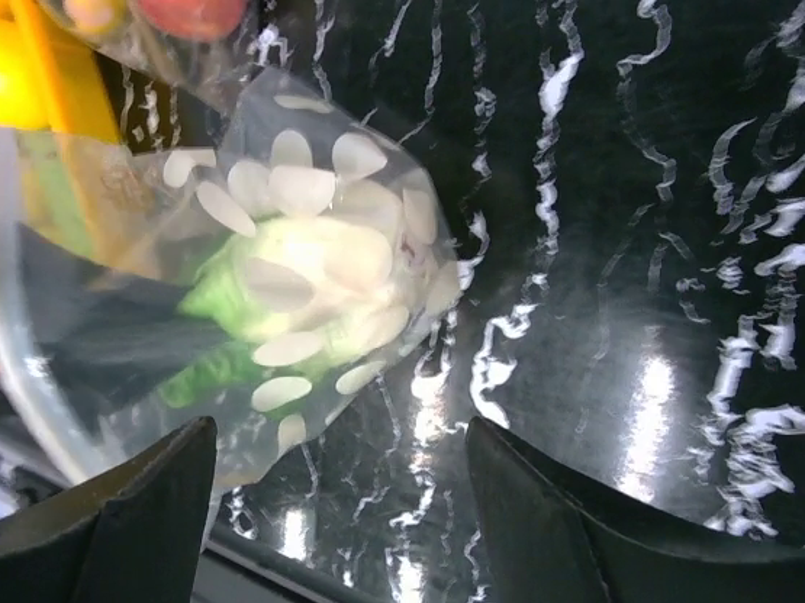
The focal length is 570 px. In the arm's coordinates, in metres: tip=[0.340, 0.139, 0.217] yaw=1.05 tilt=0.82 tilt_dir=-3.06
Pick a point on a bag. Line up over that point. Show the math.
Bag: pixel (312, 189)
Spot straight below the gripper: (534, 318)
Offset right in the image ≈ -0.072 m
Offset up in the image ≈ 0.068 m
Image right, in the arm's axes = (cos(yaw), sin(yaw)) = (cos(1.05), sin(1.05)) = (0.498, 0.867)
Image up, in the arm's axes = (-sin(yaw), cos(yaw)) = (-0.867, 0.498)
Move = offset right × image right + offset up × image up = -0.072 × (0.498, 0.867) + 0.068 × (-0.867, 0.498) = (-0.095, -0.029) m
New position = tip + move = (0.340, 0.139) + (-0.095, -0.029) = (0.245, 0.110) m
Length of the move = √((-0.095)² + (-0.029)²) = 0.099 m
Lined up before the move (within 0.02 m)? 0.099 ≥ 0.02, so no
